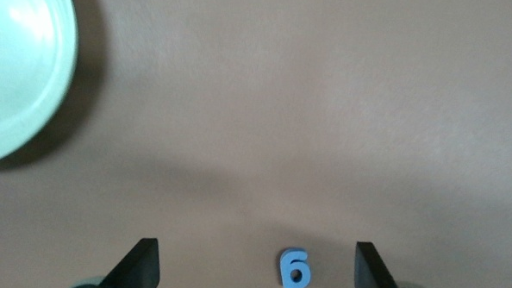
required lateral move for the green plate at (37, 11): left
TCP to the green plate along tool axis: 4 inches
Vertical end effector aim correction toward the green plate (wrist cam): up
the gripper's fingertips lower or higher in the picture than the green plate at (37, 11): lower
